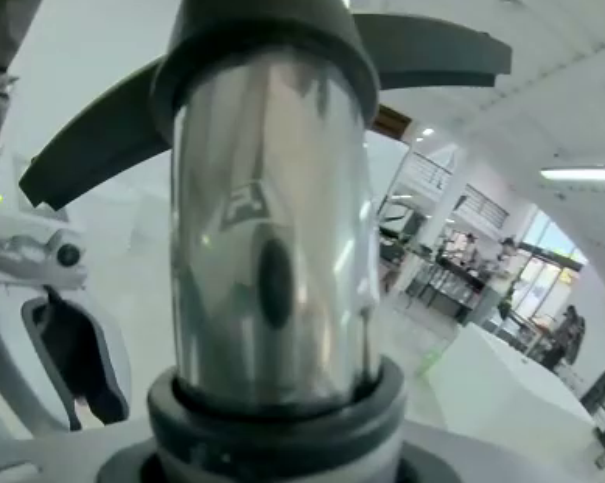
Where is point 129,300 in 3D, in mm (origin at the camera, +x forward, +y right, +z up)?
(1060, -944, -289)

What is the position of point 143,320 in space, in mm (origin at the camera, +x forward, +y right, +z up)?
(977, -798, -372)

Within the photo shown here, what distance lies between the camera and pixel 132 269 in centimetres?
133.3

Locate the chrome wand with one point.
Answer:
[271,252]

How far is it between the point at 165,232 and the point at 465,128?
4430 millimetres

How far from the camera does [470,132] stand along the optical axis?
3331mm

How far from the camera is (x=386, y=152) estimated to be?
2.480 meters

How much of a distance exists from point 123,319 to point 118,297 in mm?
189

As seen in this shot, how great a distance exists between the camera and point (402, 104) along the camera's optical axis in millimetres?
3541

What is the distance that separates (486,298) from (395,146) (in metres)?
2.868

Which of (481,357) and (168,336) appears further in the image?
(481,357)

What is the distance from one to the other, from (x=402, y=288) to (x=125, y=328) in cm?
394.8

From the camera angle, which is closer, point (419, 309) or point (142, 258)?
point (142, 258)

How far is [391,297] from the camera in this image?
10.635ft

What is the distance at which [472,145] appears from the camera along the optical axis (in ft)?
11.129

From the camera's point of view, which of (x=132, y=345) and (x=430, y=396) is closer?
(x=132, y=345)

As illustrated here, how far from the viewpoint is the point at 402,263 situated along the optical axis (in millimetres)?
3887

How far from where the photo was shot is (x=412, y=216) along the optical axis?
413.1 cm
